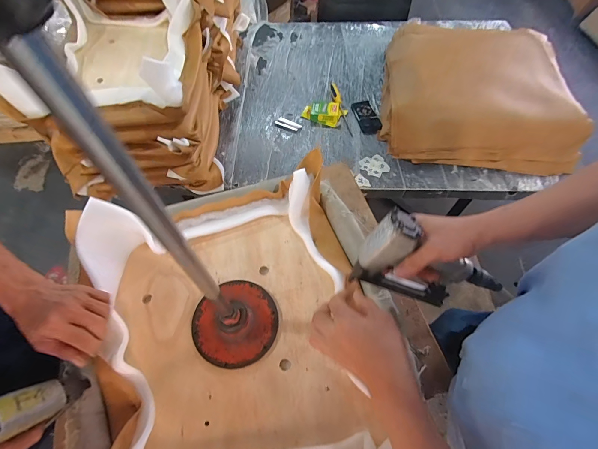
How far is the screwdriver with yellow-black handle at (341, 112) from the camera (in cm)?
128.5
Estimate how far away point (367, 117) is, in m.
1.252
